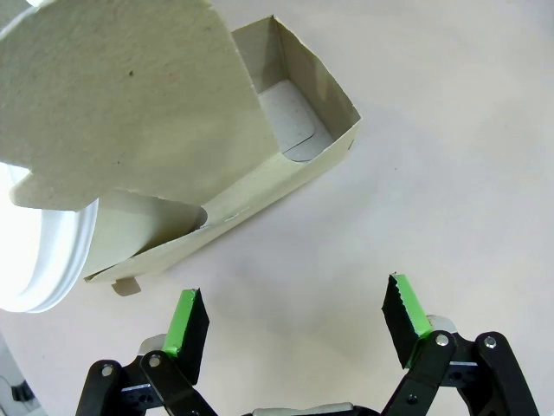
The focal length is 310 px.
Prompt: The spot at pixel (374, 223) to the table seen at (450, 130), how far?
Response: Somewhere around 10.3 centimetres.

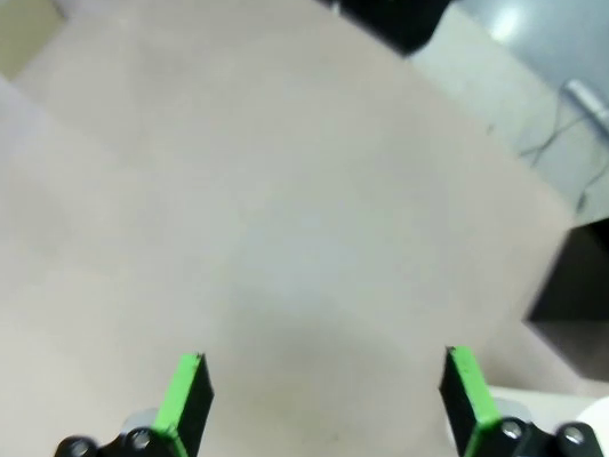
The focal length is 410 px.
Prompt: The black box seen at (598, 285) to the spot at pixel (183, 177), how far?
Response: Somewhere around 35.1 centimetres.

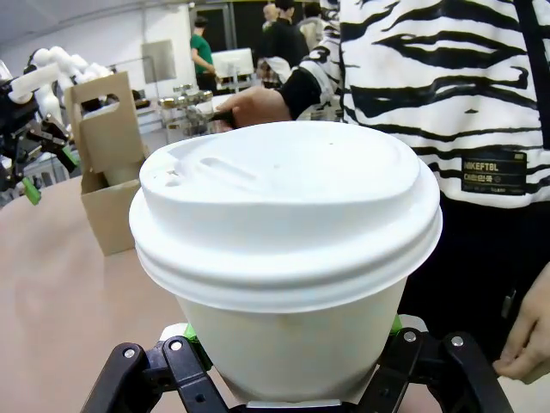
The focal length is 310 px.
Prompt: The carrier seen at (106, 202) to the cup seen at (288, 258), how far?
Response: Somewhere around 35.3 centimetres.

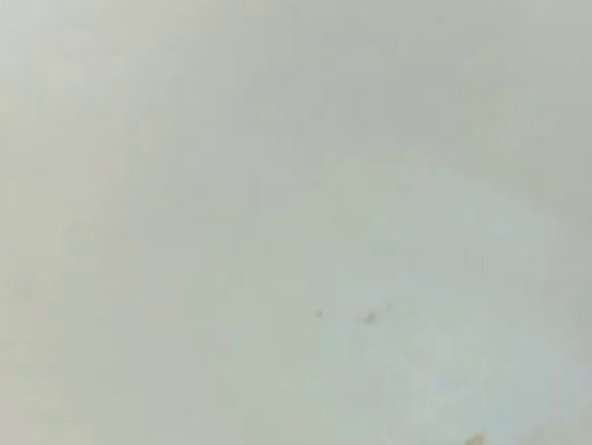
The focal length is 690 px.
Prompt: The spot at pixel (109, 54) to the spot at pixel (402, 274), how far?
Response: Somewhere around 25.4 centimetres.

